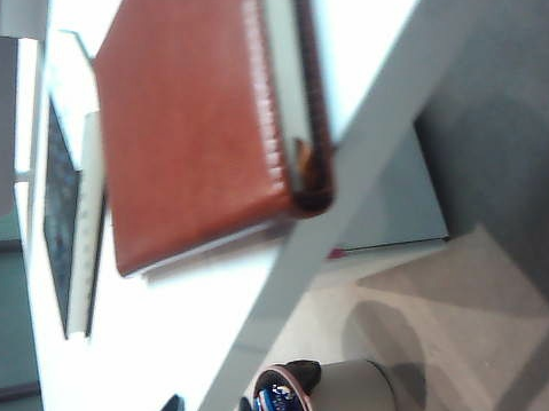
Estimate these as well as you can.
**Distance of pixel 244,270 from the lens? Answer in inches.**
around 8.5 inches

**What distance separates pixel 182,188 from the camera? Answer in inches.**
around 8.2 inches

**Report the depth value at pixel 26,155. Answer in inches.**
around 37.7 inches

